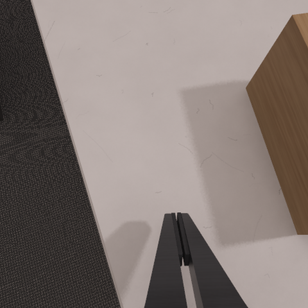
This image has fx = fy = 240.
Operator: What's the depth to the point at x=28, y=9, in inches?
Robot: ~54.5 in.
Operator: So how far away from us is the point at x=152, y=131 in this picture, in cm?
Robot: ~18.7 cm.
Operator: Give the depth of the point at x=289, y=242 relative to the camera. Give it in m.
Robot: ~0.162 m.
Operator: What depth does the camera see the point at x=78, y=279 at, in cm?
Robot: ~93.8 cm.
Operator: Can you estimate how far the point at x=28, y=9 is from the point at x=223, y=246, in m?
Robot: ~1.714 m.
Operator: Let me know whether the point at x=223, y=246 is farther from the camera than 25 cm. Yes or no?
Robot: No.
